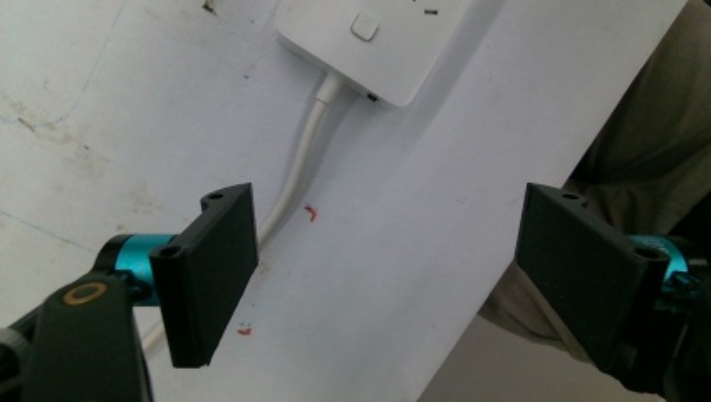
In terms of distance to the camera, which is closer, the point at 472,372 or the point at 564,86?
the point at 564,86

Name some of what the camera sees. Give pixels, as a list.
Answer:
- cord [301, 158]

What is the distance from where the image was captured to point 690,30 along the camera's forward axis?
371mm

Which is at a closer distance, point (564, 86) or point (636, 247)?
point (636, 247)

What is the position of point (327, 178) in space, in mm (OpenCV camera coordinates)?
(-17, -14, 237)

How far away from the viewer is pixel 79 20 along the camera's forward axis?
20.3cm

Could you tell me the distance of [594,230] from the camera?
77mm

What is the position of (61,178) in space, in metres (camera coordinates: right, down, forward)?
(-0.177, -0.013, 0.218)

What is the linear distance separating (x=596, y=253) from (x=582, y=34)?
0.734ft

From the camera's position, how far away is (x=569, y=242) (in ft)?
0.280

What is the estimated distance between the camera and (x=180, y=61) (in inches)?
8.38

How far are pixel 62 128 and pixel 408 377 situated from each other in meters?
0.284

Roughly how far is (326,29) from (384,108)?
0.062m

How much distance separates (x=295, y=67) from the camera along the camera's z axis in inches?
8.70

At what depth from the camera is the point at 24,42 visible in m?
0.202

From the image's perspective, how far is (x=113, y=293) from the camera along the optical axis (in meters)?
0.064

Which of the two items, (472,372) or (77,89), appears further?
(472,372)

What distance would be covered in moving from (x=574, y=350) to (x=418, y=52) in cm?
40.3
